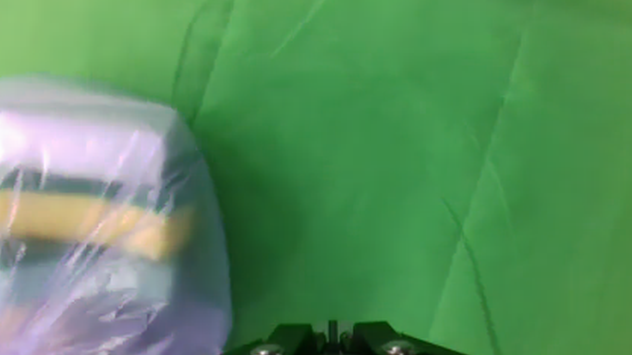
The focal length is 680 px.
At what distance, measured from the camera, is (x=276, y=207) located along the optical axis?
1.412 feet

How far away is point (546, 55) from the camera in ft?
1.352

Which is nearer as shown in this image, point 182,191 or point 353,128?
point 182,191

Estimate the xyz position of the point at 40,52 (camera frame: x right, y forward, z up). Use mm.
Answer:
(-173, 436, 79)

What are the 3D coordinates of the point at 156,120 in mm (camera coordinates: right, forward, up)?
(-78, 338, 28)

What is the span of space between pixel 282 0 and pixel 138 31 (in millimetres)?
92

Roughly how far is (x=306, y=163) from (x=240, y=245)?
0.217 ft

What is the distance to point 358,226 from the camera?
1.402 feet

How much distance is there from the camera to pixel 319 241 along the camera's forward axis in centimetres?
43.0

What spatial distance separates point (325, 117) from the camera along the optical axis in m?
0.425

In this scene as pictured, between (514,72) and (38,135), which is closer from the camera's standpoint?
(38,135)

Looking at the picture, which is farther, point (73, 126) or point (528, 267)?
point (528, 267)

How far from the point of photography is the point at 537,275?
1.378ft

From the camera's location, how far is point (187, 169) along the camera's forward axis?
1.121 ft

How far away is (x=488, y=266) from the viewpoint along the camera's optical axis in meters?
0.422

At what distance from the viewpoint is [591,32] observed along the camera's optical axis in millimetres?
409

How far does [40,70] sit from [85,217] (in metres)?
0.150

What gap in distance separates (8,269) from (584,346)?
326mm

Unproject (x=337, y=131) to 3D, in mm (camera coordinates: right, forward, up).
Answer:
(13, 425, 29)

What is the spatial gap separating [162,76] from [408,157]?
0.530 feet

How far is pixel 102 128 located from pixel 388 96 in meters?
0.174
